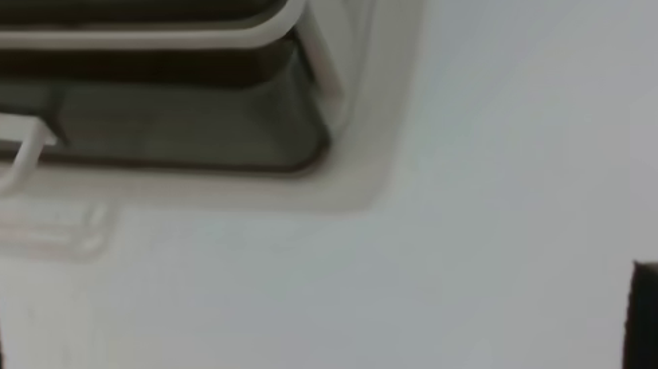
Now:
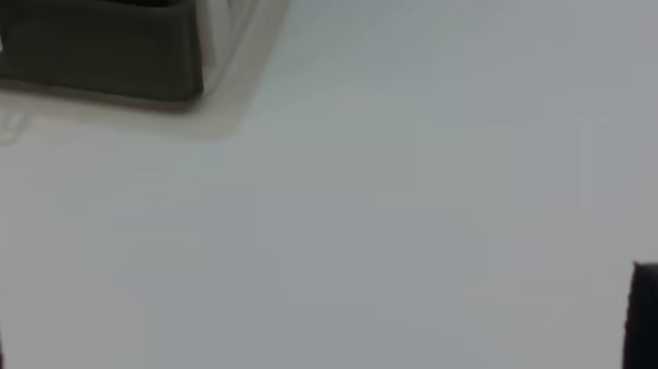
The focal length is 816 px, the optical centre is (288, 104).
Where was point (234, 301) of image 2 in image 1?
out of view
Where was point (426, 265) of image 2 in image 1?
out of view
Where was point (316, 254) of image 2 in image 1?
out of view
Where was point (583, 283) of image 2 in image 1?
out of view
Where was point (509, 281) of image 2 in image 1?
out of view
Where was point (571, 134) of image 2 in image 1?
out of view
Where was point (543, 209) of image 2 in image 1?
out of view
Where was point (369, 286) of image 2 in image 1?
out of view
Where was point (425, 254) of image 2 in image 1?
out of view
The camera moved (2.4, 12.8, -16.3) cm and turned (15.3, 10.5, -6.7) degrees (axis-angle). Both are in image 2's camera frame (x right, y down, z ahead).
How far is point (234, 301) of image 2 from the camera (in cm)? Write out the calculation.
In image 1: out of view, so can't triangulate
Depth by eye ≈ 41.0 cm
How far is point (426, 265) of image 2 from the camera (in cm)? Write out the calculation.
In image 1: out of view, so can't triangulate
Depth by eye ≈ 42.6 cm
